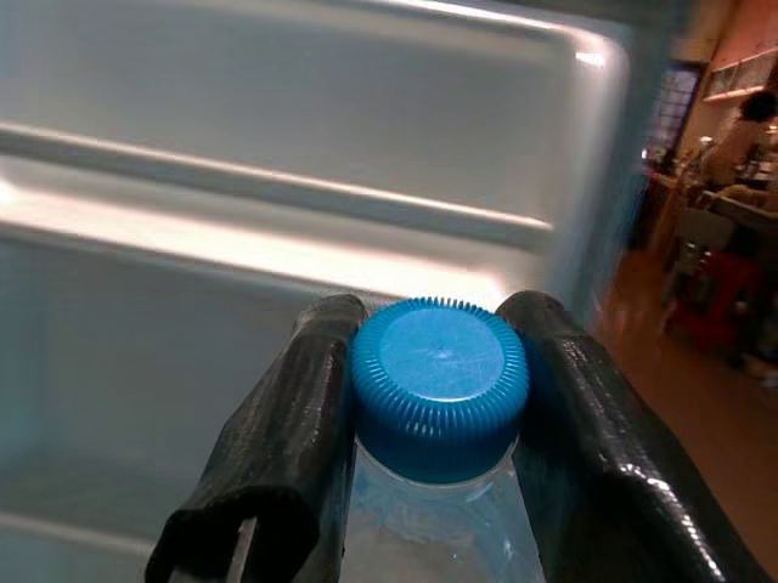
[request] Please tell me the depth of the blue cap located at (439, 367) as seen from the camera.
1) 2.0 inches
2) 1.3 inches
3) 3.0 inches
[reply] 3)
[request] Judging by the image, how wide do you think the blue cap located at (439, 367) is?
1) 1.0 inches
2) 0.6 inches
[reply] 1)
